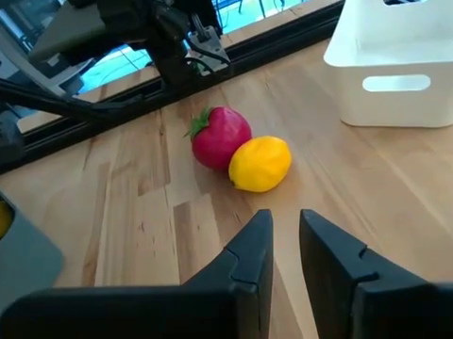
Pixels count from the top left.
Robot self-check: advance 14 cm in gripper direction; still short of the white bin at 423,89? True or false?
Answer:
True
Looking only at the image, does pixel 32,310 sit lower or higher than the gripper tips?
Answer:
Lower
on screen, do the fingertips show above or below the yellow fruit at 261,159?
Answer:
Below
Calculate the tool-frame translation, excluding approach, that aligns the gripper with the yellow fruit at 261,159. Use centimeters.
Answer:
Left: 1.1 cm, then down: 3.8 cm
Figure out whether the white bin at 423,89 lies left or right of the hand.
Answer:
Right
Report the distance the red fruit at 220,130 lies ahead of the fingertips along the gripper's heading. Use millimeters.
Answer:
Approximately 210 mm
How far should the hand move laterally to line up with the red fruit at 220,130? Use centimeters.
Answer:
Left: 5.4 cm
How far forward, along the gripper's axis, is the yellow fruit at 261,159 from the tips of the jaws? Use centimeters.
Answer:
Approximately 18.0 cm
